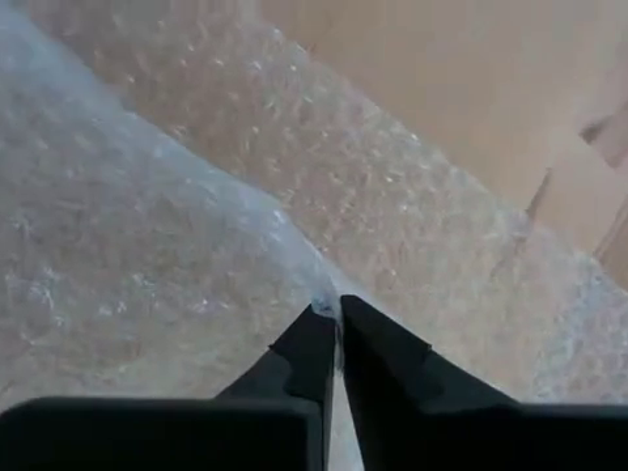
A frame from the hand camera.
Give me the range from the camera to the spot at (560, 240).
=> The camera depth at the spot at (560, 240) is 17.6 cm.
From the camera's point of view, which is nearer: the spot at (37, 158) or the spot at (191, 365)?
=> In the depth comparison of the spot at (37, 158) and the spot at (191, 365), the closer one is the spot at (37, 158).
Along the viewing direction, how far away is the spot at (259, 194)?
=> The spot at (259, 194) has a depth from the camera of 12.9 cm.
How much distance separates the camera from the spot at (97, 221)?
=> The spot at (97, 221) is at a depth of 11.3 cm.
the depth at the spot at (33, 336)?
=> In this image, the depth of the spot at (33, 336) is roughly 11.1 cm.
